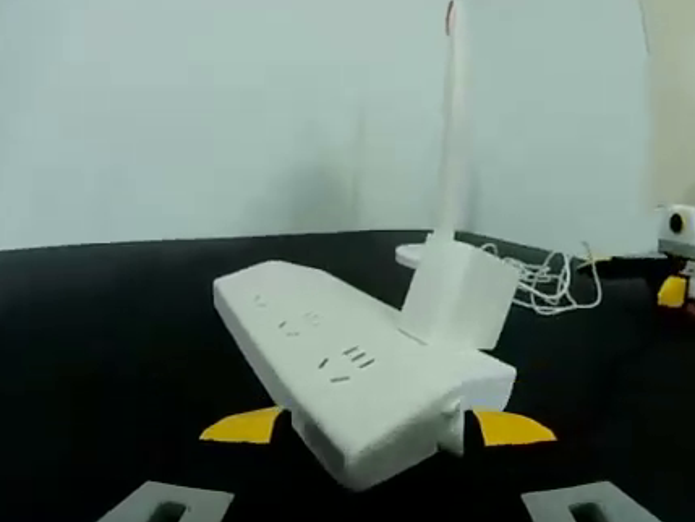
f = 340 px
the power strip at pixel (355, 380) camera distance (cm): 14.4
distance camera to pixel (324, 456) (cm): 12.0
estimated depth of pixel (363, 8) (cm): 60.9
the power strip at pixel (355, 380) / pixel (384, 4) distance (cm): 81.4
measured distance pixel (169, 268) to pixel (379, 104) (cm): 56.0
